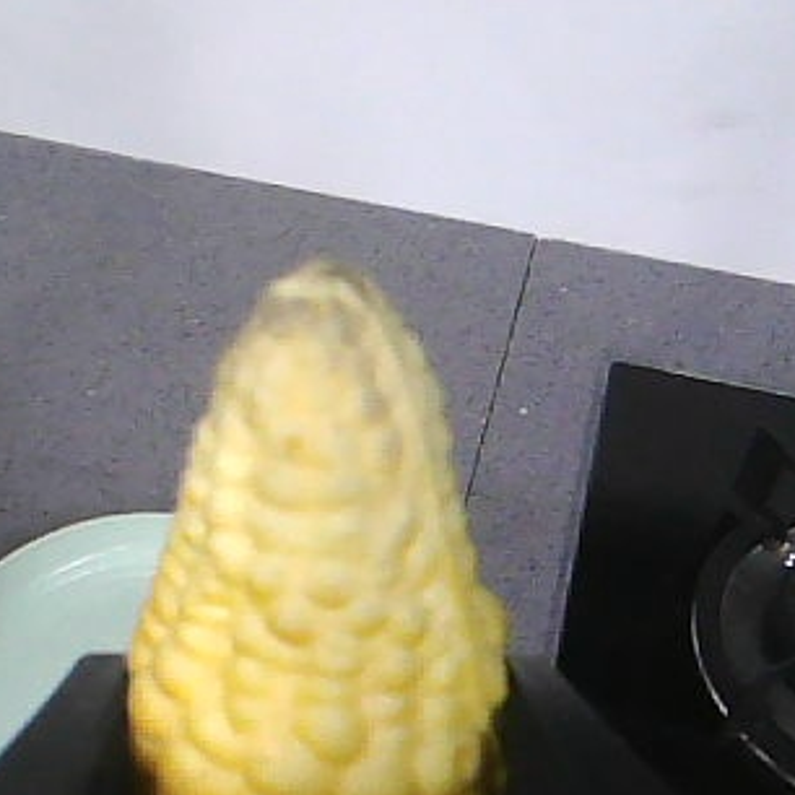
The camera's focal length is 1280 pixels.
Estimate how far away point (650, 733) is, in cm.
58.3
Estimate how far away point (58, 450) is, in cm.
69.8
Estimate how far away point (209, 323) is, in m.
0.768
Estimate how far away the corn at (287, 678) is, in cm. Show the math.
Actual span ≈ 3.0 cm
Edges: (130, 677), (502, 681)
Span in pixels = sqrt((502 - 130)^2 + (681 - 677)^2) = 372 px
Depth = focal length * actual span / span in pixels = 1280 * 3.0 / 372 = 10.3 cm
